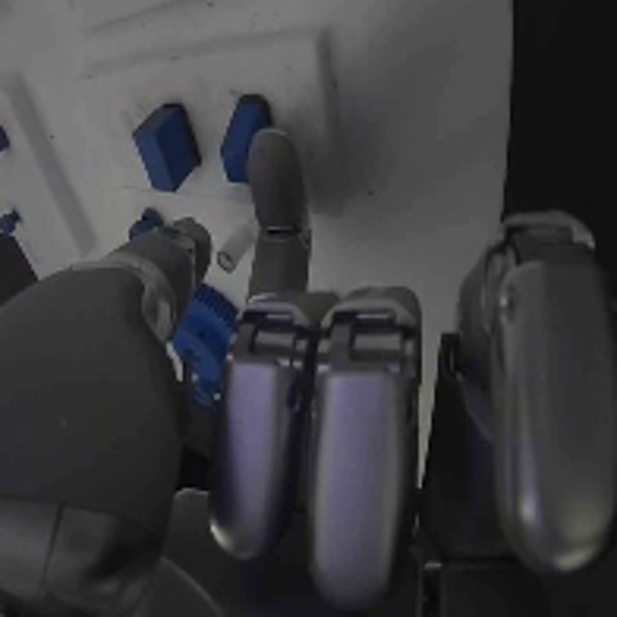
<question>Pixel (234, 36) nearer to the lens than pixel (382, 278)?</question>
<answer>yes</answer>
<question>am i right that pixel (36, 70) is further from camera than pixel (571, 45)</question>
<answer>yes</answer>
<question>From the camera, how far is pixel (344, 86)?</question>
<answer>0.123 m</answer>
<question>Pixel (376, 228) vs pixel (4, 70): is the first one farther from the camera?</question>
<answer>no</answer>
